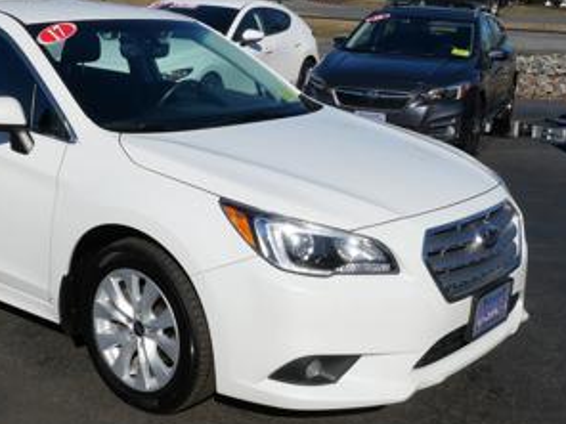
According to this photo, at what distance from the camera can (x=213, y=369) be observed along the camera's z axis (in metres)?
4.05

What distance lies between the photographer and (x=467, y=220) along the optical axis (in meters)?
4.28

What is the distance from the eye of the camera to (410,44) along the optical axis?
11.1 meters

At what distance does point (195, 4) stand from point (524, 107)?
17.7 ft

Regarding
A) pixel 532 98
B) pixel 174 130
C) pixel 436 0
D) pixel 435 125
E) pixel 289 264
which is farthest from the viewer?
pixel 436 0

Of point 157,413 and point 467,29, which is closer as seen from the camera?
point 157,413

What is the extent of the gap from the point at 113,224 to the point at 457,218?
140 centimetres

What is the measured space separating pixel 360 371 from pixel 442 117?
20.1 feet

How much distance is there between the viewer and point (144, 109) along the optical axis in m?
4.79

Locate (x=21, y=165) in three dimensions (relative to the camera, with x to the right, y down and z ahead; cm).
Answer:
(-118, -21, 462)

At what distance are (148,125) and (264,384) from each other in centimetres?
136

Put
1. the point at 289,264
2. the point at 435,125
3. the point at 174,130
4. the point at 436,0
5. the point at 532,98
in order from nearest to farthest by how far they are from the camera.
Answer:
the point at 289,264
the point at 174,130
the point at 435,125
the point at 532,98
the point at 436,0

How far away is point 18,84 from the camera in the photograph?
484 centimetres

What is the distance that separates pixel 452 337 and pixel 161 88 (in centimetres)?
190

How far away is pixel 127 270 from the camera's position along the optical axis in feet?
13.9

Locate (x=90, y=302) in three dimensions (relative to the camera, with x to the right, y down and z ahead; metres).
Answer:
(-0.82, 0.39, 4.40)

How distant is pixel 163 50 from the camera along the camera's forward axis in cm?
537

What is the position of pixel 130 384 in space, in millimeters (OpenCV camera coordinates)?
(-636, 721, 4340)

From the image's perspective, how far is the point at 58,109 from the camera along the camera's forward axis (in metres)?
4.59

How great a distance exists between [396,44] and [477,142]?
1.47m

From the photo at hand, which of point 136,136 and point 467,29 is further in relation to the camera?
point 467,29

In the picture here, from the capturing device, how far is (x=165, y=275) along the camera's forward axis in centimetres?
405
